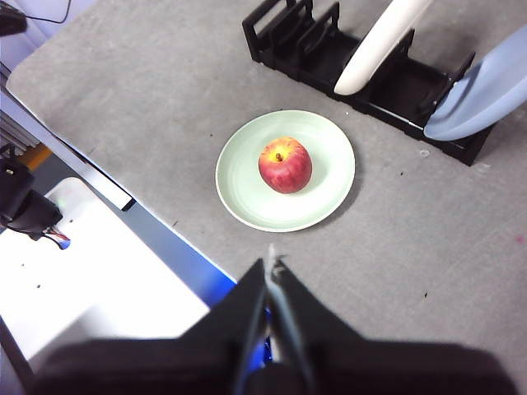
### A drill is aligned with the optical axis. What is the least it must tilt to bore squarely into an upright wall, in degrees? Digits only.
62

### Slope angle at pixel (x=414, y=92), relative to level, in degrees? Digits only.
1

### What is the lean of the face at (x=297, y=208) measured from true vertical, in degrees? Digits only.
78

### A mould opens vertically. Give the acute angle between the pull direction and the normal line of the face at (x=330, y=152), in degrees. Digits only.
26

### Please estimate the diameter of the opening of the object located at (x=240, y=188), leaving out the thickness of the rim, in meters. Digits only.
0.188

